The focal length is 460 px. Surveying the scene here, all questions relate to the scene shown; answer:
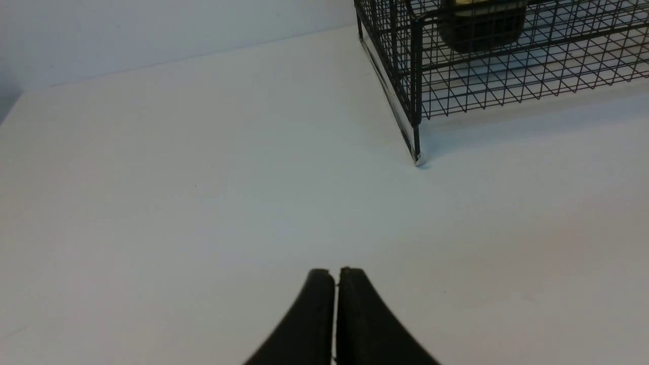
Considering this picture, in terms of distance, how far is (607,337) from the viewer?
22.9 centimetres

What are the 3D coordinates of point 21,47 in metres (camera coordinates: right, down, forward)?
(-0.323, -0.148, 0.484)

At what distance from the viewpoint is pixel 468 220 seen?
29.6cm

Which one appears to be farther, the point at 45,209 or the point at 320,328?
the point at 45,209

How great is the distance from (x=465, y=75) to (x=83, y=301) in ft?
1.155

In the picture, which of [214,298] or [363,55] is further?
[363,55]

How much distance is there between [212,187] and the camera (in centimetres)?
35.6

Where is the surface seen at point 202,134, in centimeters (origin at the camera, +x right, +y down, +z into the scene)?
(-11.1, -4.8, 41.1)

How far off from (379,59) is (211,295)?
29.2cm

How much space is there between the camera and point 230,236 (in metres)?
0.316

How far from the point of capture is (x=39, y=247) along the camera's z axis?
0.336 meters

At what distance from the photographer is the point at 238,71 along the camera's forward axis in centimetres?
48.6

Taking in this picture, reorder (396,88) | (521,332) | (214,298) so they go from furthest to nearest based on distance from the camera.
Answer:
(396,88) > (214,298) > (521,332)

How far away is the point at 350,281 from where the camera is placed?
10.5 cm

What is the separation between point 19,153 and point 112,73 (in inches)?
5.54

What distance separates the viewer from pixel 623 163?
12.29 inches

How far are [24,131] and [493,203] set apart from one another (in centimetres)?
44.7

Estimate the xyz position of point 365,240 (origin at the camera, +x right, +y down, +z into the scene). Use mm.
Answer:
(25, 34, 296)

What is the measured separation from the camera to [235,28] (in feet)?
1.676

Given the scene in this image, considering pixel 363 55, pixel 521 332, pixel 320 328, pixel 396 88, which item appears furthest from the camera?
pixel 363 55

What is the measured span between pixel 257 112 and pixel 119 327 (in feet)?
0.726

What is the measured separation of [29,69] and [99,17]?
0.102 metres

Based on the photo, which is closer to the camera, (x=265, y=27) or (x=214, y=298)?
(x=214, y=298)
